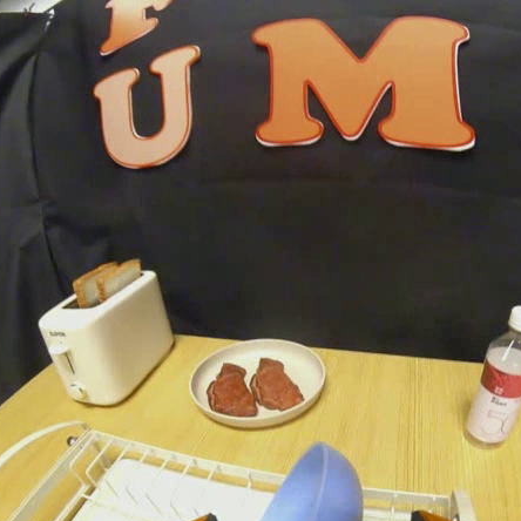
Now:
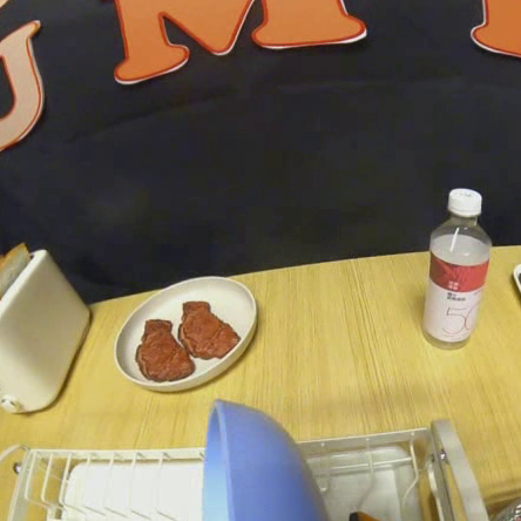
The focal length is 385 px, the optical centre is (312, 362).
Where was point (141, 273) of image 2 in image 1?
[227, 323]
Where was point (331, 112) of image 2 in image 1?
[435, 220]
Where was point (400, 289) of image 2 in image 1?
[452, 391]
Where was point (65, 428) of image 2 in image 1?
[120, 428]
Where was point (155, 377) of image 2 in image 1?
[220, 410]
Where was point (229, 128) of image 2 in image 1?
[346, 216]
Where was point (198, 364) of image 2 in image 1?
[262, 410]
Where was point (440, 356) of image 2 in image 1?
[473, 452]
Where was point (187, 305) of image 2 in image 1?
[263, 360]
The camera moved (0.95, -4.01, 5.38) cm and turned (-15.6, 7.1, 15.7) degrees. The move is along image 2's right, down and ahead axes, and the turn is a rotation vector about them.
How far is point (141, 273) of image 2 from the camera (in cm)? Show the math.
Same point in image 1: (227, 323)
Lens distortion: too large to triangulate
Depth by eye ≈ 67.8 cm
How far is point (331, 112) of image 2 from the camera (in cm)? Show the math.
Same point in image 1: (435, 220)
Lens distortion: too large to triangulate
Depth by eye ≈ 43.0 cm
